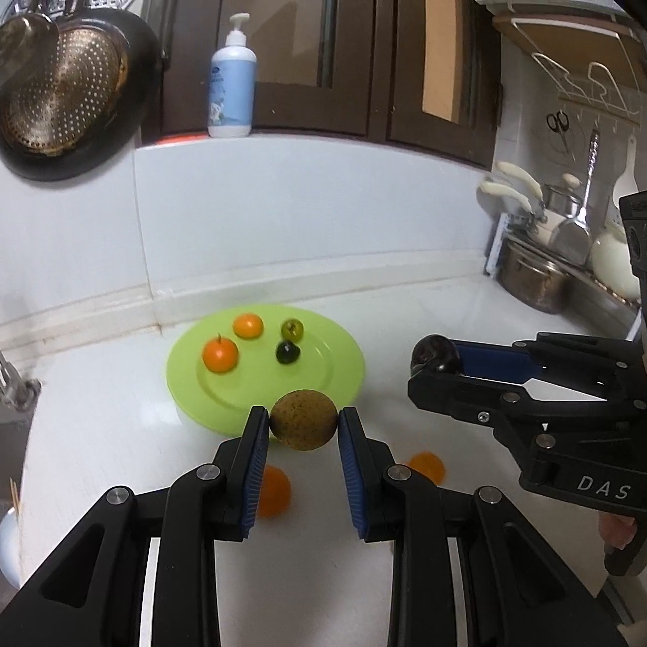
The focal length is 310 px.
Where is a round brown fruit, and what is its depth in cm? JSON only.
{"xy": [302, 416], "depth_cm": 11.5}
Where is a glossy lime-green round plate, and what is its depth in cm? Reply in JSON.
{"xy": [330, 365], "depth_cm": 34.5}
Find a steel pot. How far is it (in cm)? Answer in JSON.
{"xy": [534, 279], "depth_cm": 50.3}
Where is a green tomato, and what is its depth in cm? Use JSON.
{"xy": [291, 329], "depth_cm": 36.9}
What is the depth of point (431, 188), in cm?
46.9
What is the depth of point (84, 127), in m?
0.197
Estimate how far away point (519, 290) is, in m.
0.547
